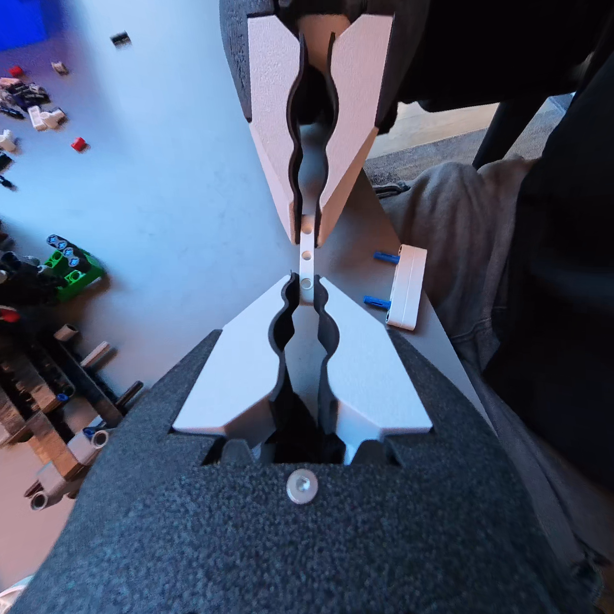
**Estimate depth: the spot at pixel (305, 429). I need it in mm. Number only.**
139

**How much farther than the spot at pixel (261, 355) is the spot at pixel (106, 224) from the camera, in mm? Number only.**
96

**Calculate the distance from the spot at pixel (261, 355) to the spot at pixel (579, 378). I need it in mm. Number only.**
277

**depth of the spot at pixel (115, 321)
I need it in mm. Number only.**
159

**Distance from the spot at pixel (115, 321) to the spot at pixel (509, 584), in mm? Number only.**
194

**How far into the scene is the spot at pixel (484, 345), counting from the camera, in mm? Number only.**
296

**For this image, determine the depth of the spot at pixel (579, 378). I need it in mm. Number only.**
214

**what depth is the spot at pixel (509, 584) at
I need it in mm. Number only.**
39

